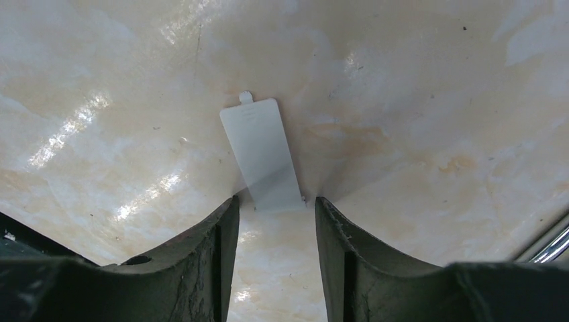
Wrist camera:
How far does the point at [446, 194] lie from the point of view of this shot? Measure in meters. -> 0.147
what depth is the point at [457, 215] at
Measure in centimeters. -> 15.6
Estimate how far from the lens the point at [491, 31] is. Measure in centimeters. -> 10.1
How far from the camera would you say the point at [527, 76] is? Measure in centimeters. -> 11.1
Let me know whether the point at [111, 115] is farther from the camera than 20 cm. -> no
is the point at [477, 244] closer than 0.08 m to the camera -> no
